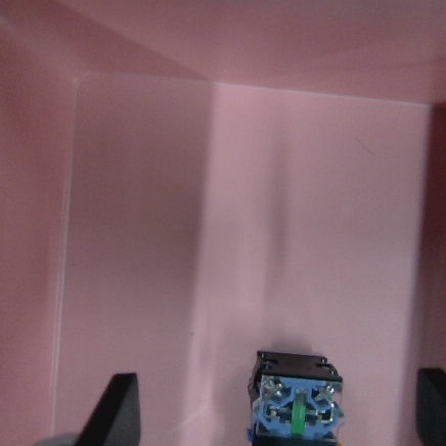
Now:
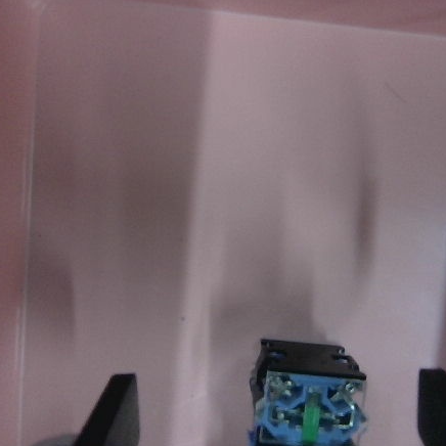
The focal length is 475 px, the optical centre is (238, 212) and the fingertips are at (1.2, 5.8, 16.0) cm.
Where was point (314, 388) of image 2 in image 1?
[300, 389]
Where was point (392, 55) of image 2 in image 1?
[363, 117]
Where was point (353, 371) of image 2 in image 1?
[333, 375]
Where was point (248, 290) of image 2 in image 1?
[246, 310]
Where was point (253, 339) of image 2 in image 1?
[251, 351]
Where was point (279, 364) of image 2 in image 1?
[272, 370]
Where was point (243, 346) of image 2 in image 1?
[243, 357]
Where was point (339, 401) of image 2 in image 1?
[321, 400]
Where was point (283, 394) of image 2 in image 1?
[275, 394]
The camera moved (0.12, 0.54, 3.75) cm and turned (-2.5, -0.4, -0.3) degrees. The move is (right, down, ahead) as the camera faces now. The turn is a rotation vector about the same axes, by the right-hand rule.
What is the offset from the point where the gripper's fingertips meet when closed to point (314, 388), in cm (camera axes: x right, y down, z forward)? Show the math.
Match in image 1: (300, 389)
Lens distortion: small
Corrected for the turn = (300, 389) rotated by (2.5, 0.4, 0.3) degrees = (302, 366)
Parallax in y = 366 - 388 = -22 px
Pixels from centre = 366 - 212 = 154 px
Depth = (focal length * move down - pixels from centre * move ahead) / parallax = (475 * 0.54 - 154 * 3.75) / (-22) = (256.5 - 577.5) / (-22) = -321 / (-22) = 14.6 cm
Right of the camera = (x - centre x) * depth / focal length = (314 - 238) * 14.6 / 475 = 2.3 cm
Down from the camera = (y - centre y) * depth / focal length = (388 - 212) * 14.6 / 475 = 5.4 cm
From the fingertips = (right, down, depth) - fingertips = (2.3, 5.4, 14.6) - (1.2, 5.8, 16.0) = (1.1, -0.4, -1.4) cm
Is that point where the fingertips would close? yes
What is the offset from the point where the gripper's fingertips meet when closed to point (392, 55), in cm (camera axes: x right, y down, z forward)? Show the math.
Match in image 1: (363, 117)
Lens distortion: small
Corrected for the turn = (363, 117) rotated by (2.5, 0.4, 0.3) degrees = (368, 96)
Parallax in y = 96 - 55 = 41 px
Pixels from centre = 96 - 212 = -116 px
Depth = (focal length * move down - pixels from centre * move ahead) / parallax = (475 * 0.54 - (-116) * 3.75) / 41 = (256.5 - (-435)) / 41 = 691.5 / 41 = 16.9 cm
Right of the camera = (x - centre x) * depth / focal length = (392 - 238) * 16.9 / 475 = 5.5 cm
Down from the camera = (y - centre y) * depth / focal length = (55 - 212) * 16.9 / 475 = -5.6 cm
From the fingertips = (right, down, depth) - fingertips = (5.5, -5.6, 16.9) - (1.2, 5.8, 16.0) = (4.3, -11.4, 0.9) cm
Is that point where the fingertips would close? no
